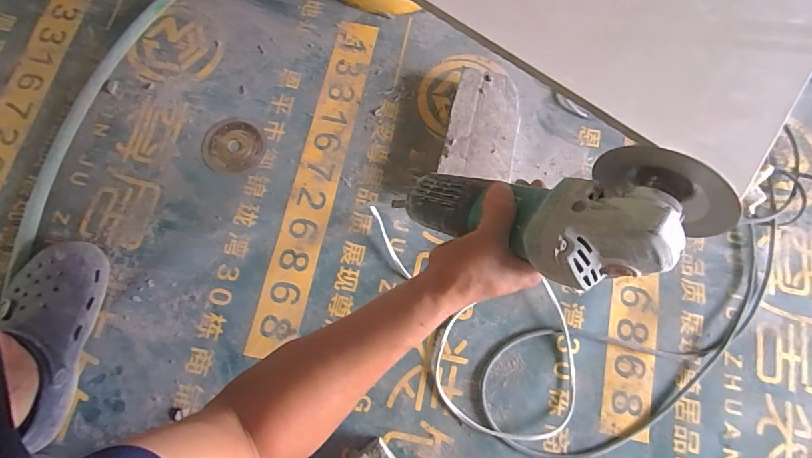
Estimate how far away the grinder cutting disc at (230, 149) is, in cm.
65.7
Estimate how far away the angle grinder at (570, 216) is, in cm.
35.1
